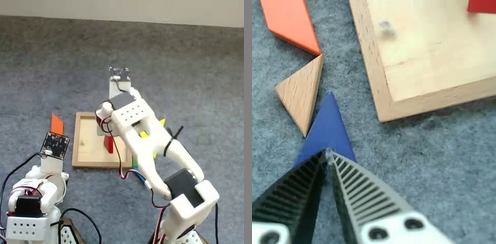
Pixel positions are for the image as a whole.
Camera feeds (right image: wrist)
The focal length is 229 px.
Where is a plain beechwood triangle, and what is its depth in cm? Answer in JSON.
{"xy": [300, 93], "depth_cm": 13.1}
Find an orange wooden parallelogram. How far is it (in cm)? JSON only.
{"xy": [290, 22], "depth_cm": 13.4}
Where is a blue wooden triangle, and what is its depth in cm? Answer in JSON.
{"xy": [327, 129], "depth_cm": 12.7}
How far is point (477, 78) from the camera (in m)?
0.13
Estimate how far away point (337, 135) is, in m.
0.13
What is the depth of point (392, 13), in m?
0.13
